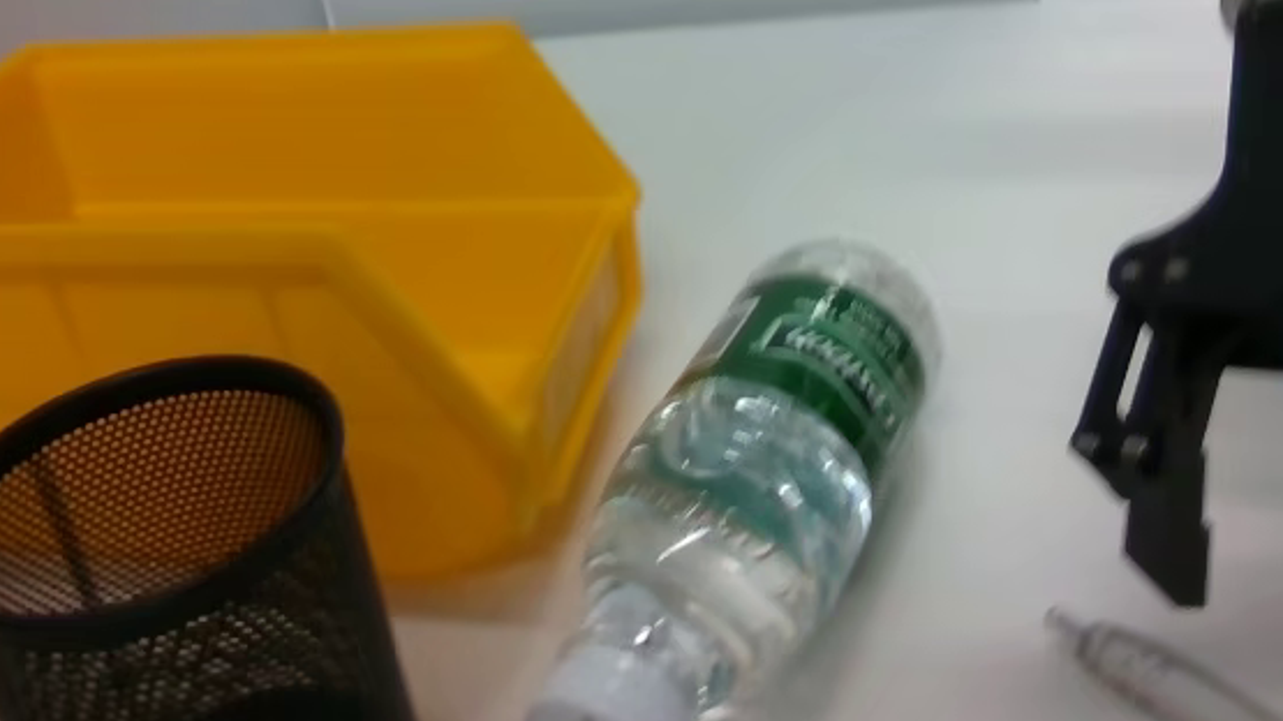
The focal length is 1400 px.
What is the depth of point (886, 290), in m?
0.395
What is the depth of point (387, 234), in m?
0.476
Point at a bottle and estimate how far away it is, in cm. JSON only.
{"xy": [740, 497], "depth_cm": 32.6}
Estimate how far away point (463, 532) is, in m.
0.371
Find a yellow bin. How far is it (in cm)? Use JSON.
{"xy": [391, 213], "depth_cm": 47.4}
